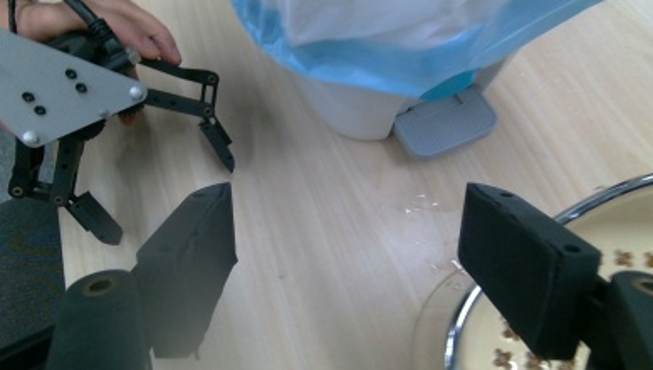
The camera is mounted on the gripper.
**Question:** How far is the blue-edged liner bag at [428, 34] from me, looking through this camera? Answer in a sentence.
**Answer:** It's 119mm away.

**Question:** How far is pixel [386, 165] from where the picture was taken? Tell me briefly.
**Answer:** Approximately 280mm.

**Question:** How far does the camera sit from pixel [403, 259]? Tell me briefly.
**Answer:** 255mm from the camera.

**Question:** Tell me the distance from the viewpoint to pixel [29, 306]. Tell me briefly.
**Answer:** 329mm or so.

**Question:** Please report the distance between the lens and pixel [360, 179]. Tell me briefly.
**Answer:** 277mm, roughly.

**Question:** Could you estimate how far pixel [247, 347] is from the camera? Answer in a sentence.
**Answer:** That's 238mm.

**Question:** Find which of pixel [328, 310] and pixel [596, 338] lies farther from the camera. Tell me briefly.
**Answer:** Pixel [328, 310], by depth.

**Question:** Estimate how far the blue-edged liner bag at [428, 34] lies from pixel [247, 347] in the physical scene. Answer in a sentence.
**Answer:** I'd say 214mm.

